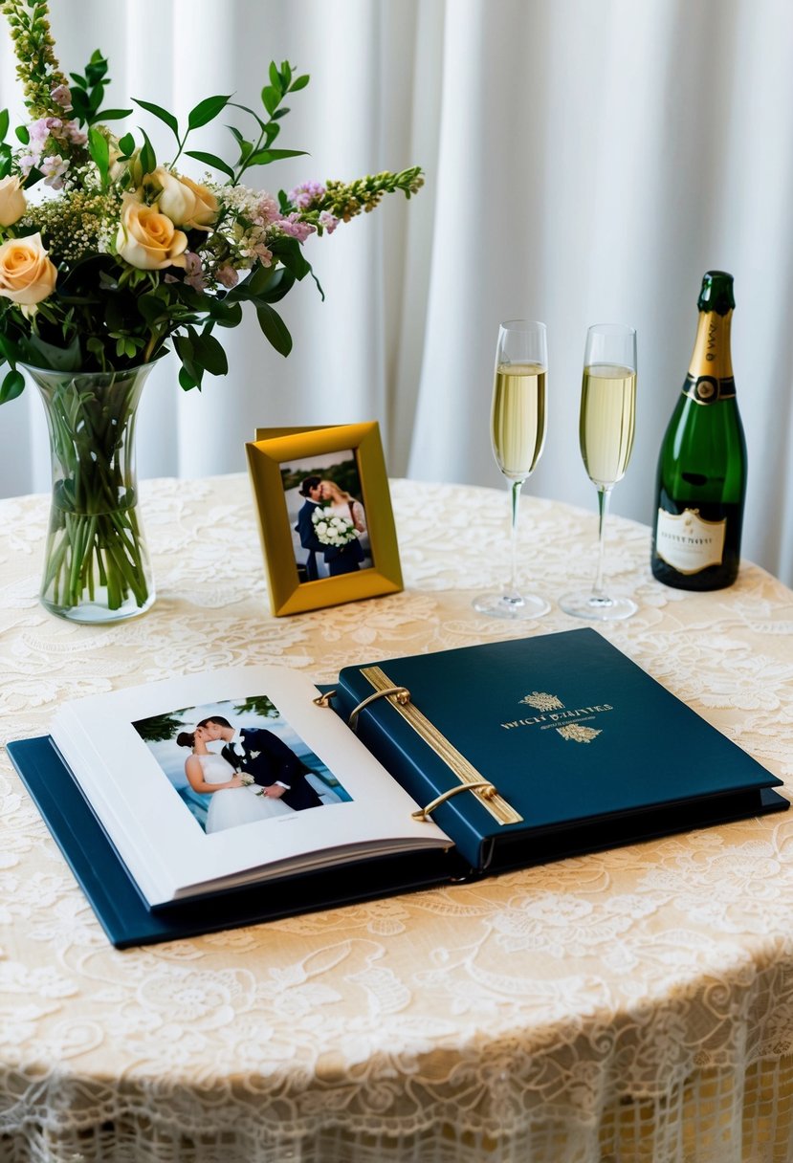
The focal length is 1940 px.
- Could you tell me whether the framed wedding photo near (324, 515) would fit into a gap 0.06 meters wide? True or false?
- False
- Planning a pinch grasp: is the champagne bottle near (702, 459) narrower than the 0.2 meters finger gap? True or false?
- True
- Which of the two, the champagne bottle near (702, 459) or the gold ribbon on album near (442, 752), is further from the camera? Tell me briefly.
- The champagne bottle is the farther one.
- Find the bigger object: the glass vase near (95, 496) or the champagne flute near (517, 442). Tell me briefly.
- bigger is the champagne flute
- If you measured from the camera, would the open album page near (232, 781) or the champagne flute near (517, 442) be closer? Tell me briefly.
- That's the open album page.
